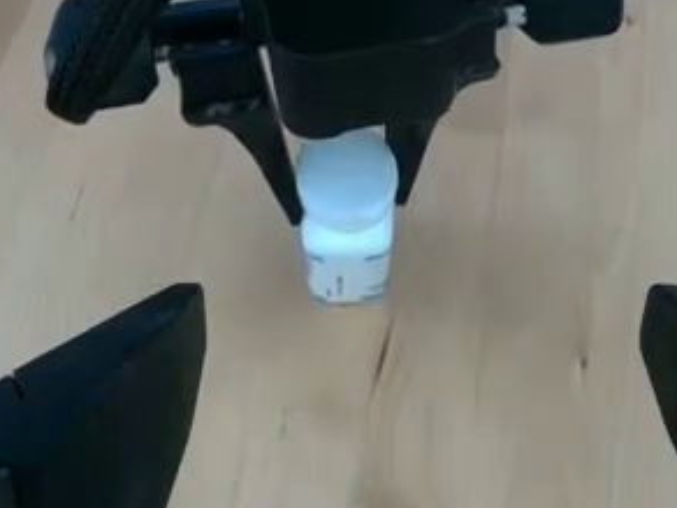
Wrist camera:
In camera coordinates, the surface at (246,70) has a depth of 23.7 cm.
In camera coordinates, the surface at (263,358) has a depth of 34.3 cm.
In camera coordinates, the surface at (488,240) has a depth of 36.0 cm.
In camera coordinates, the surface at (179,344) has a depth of 9.8 cm.
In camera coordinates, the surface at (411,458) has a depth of 32.2 cm.
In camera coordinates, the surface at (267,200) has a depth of 37.6 cm.
